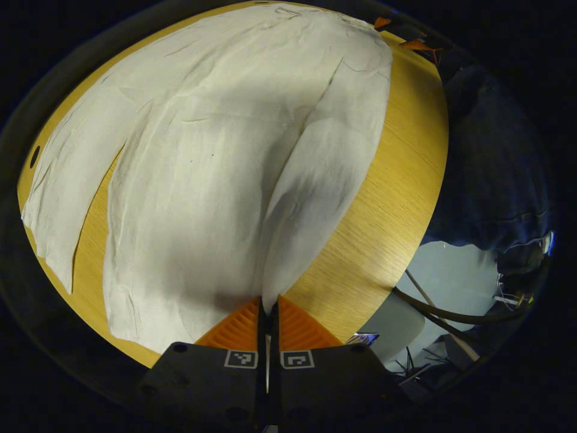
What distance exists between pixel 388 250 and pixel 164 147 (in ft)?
0.655

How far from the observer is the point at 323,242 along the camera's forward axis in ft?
0.428

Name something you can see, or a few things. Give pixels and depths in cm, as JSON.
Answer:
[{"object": "tabletop", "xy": [401, 180], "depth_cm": 13.9}]

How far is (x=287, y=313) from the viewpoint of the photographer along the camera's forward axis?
0.354ft

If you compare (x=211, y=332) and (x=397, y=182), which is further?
(x=397, y=182)

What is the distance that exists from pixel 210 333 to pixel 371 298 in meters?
0.124

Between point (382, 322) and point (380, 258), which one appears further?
point (382, 322)

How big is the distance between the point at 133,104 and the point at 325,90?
0.189 meters

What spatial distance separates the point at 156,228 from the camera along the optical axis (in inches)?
4.53

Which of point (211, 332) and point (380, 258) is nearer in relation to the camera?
point (211, 332)

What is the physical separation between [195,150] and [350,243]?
0.137m

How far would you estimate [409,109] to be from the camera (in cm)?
14.5

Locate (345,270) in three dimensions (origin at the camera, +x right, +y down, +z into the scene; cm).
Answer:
(4.3, 4.4, 13.2)

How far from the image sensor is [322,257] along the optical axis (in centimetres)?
13.0

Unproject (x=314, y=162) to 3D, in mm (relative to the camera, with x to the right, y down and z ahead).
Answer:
(19, -43, 130)

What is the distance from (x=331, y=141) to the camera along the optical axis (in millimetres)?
132

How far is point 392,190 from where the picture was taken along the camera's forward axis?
13.7 centimetres

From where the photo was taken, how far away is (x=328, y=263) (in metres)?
0.131
